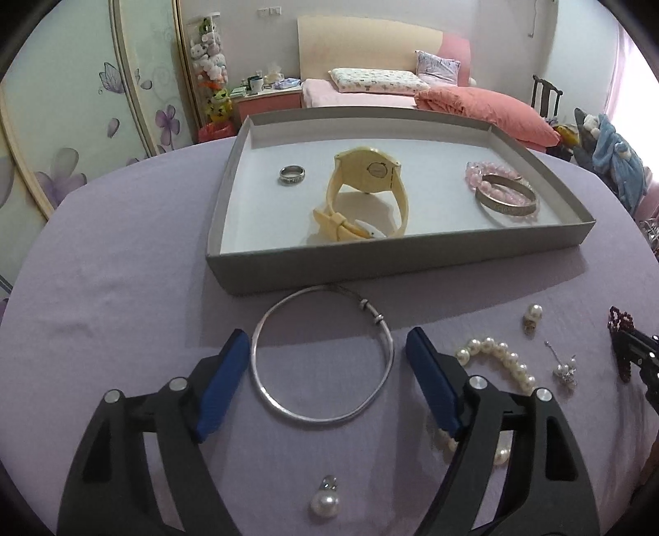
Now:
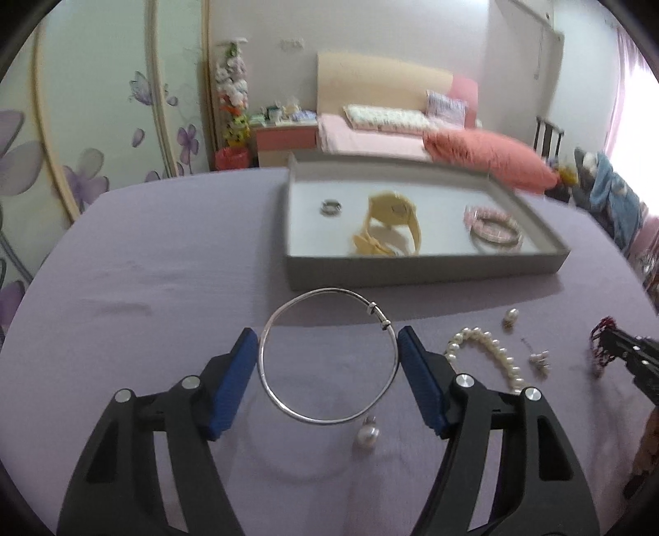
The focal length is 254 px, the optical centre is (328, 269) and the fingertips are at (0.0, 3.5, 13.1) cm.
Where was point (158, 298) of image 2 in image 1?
[98, 313]
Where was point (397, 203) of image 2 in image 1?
[374, 162]
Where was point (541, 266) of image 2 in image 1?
[563, 240]
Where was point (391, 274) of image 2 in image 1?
[362, 266]
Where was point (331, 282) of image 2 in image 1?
[280, 282]
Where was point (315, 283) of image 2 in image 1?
[258, 285]
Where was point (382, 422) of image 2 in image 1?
[347, 484]
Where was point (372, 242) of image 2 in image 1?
[337, 220]
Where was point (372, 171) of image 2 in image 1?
[346, 127]
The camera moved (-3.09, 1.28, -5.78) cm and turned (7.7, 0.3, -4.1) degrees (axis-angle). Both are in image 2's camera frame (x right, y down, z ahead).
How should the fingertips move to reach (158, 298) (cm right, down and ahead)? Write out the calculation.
Match in image 1: (98, 313)
Lens distortion: too large to triangulate
Depth by eye ≈ 17.8 cm
Right of the camera ≈ -14.4 cm
Down from the camera ≈ 2.5 cm
Offset = (right, down, depth) - fingertips = (-14.4, 2.5, 17.8) - (0.0, 3.5, 13.1) = (-14.4, -1.0, 4.7) cm
Between the fingers? no
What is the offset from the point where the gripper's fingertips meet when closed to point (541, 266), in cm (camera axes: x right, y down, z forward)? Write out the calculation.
Match in image 1: (563, 240)
Lens distortion: too large to triangulate
Depth by eye ≈ 20.9 cm
Right of the camera ≈ 23.8 cm
Down from the camera ≈ -0.3 cm
Offset = (right, down, depth) - fingertips = (23.8, -0.3, 20.9) - (0.0, 3.5, 13.1) = (23.8, -3.8, 7.8) cm
Between the fingers? no
